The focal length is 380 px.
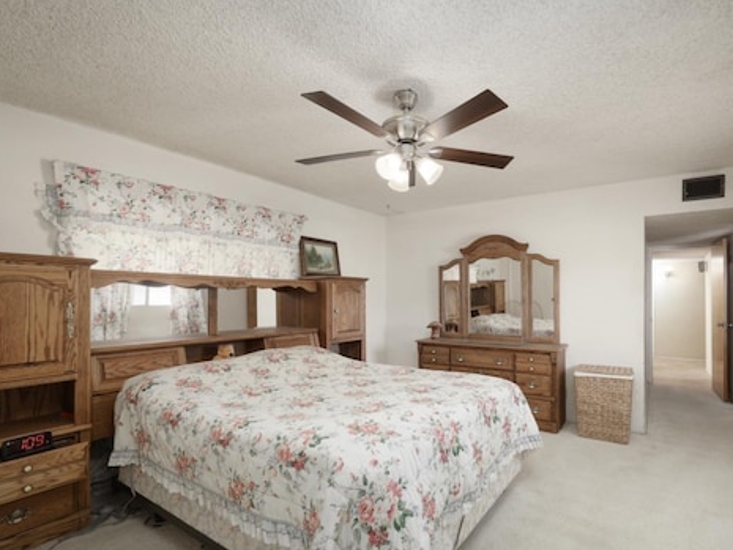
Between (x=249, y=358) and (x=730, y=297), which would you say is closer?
(x=249, y=358)

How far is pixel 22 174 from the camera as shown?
271 cm

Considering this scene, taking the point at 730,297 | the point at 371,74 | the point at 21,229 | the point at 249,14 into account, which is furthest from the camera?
the point at 730,297

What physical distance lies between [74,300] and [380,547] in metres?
2.20

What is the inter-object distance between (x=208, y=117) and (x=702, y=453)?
4.56m

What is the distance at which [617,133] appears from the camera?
250cm

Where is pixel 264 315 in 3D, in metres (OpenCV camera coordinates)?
(-0.94, 0.40, 3.82)

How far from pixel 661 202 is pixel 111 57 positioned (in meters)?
4.27

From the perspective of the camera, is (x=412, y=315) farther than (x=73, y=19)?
Yes

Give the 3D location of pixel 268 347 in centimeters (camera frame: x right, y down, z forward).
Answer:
(-81, 64, 345)

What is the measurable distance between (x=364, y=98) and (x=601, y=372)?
3.19m

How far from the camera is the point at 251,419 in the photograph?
6.30 ft

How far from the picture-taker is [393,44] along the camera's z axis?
176 cm

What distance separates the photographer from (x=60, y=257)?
7.74 feet

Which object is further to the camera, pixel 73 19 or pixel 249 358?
pixel 249 358

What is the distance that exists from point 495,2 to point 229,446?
218 centimetres

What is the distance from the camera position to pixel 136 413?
2428mm

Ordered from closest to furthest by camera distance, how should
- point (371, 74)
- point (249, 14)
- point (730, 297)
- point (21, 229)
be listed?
point (249, 14) < point (371, 74) < point (21, 229) < point (730, 297)

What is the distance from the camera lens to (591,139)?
2.63 meters

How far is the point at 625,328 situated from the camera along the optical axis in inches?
140

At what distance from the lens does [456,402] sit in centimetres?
204

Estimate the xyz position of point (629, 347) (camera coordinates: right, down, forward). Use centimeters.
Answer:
(268, 74, 352)

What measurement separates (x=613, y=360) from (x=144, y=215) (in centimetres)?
441
